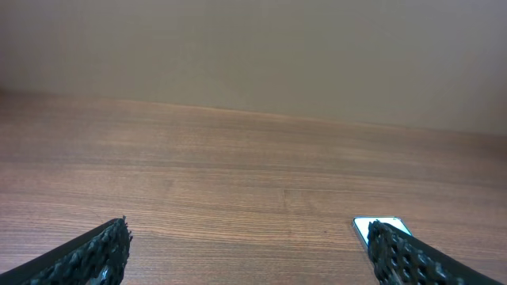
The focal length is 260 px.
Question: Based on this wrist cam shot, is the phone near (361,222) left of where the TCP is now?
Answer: No

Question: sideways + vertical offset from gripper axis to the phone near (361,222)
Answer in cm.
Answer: Right by 14.3 centimeters, down by 17.0 centimeters

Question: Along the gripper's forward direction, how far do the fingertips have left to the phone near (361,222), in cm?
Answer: About 18.8 centimeters

